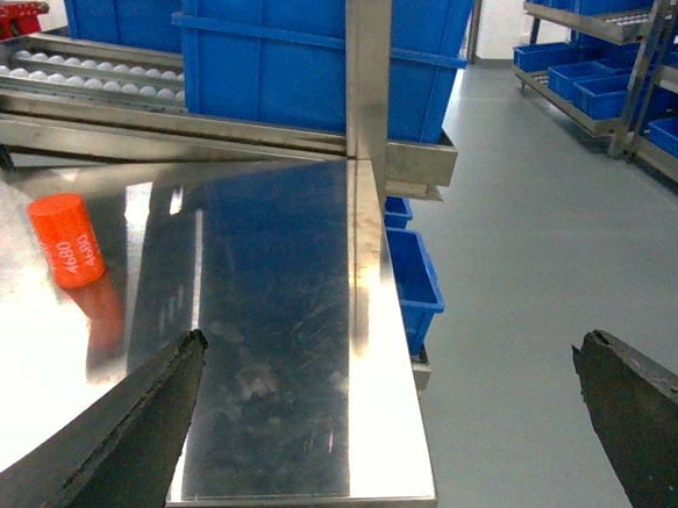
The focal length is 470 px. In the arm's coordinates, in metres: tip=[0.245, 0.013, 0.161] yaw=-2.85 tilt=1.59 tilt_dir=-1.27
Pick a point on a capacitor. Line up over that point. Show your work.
Capacitor: at (65, 240)
Spot straight below the gripper: below the image
Offset right in the image ~ -0.279 m
Offset up in the image ~ 0.299 m
Image right, in the arm's axes = (cos(yaw), sin(yaw)) = (cos(-2.85), sin(-2.85)) = (-0.958, -0.287)
Image up, in the arm's axes = (-sin(yaw), cos(yaw)) = (0.287, -0.958)
Move = offset right * image right + offset up * image up = -0.279 * (-0.958, -0.287) + 0.299 * (0.287, -0.958) = (0.353, -0.206) m
Goal = tip + move = (0.245, 0.013) + (0.353, -0.206) = (0.598, -0.193) m
Distance to move = sqrt(0.353**2 + (-0.206)**2) = 0.409 m
Lined up before the move (within 0.02 m)? 0.409 >= 0.02, so no
